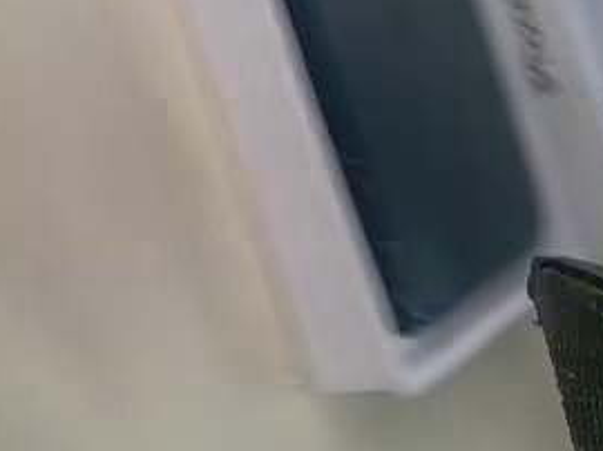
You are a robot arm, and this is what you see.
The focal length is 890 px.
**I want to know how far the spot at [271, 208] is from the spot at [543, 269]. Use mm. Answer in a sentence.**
The vector from the spot at [271, 208] to the spot at [543, 269] has a length of 82 mm.

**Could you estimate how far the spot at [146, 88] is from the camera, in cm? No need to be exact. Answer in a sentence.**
The camera sees the spot at [146, 88] at a depth of 18 cm.

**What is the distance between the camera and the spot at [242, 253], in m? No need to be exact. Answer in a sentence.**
Relative to the camera, the spot at [242, 253] sits at a depth of 0.19 m.

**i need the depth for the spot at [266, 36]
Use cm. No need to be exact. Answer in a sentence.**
The spot at [266, 36] lies at roughly 17 cm from the camera.

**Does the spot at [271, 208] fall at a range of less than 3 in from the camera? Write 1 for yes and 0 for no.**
0

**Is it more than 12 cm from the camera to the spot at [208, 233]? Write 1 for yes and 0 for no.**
1

